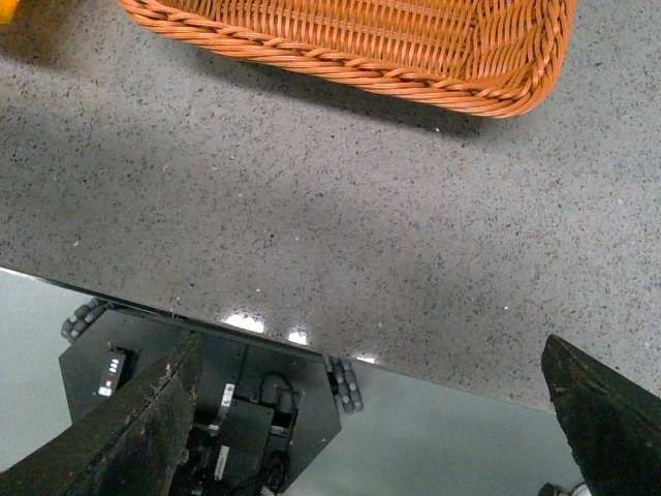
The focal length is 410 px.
viewer distance to point (179,143) = 10.7 inches
point (586,242) distance from lens = 10.9 inches
point (371,31) observed depth = 10.8 inches
